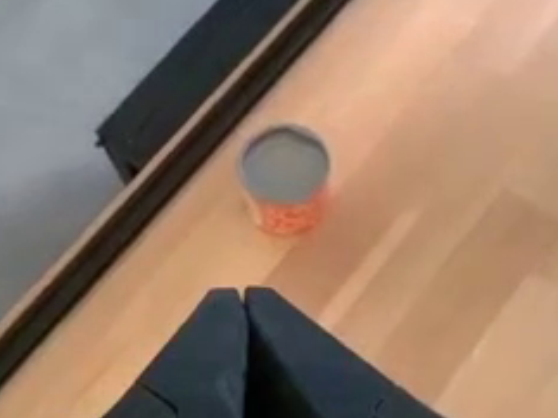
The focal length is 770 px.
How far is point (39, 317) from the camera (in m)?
0.579
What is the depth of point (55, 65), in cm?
179.7
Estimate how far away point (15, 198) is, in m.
1.646
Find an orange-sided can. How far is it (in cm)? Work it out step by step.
Pixel: (283, 160)
Edge pixels: (283, 124), (283, 233)
Size in pixels = 233 - 124 = 109 px
Real size ≈ 8.0 cm
Depth = focal length · real size / size in pixels = 770 · 8.0 / 109 = 56.5 cm
